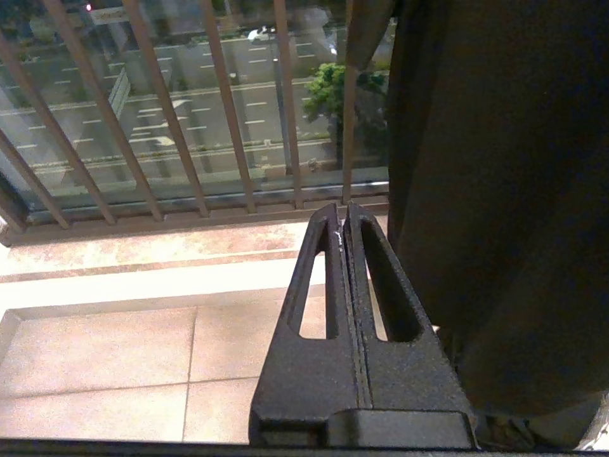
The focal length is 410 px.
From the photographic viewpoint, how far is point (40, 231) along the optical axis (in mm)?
1094

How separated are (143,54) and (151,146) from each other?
0.775 ft

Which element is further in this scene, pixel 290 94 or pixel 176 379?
pixel 176 379

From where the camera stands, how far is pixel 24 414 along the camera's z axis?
3.601 ft

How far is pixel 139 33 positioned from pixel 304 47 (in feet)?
1.015

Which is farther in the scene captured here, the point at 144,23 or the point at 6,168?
the point at 6,168

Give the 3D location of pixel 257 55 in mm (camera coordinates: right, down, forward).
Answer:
(-92, -342, 824)

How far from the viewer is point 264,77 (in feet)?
2.831

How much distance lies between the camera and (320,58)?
841 millimetres

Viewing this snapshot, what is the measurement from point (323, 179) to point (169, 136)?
401 mm

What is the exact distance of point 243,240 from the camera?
1.108m

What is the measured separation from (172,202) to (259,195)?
235 millimetres

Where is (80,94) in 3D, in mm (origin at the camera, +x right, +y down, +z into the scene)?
(-457, -274, 851)

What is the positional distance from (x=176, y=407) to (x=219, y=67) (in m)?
0.849

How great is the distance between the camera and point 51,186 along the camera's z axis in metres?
1.036

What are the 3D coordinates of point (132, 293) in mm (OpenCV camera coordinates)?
(-514, 195, 1245)

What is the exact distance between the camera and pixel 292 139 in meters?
0.987

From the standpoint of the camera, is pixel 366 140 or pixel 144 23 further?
pixel 366 140

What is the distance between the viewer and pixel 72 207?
109.6 cm

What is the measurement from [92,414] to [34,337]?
349 millimetres

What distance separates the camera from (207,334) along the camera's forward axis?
122.4cm
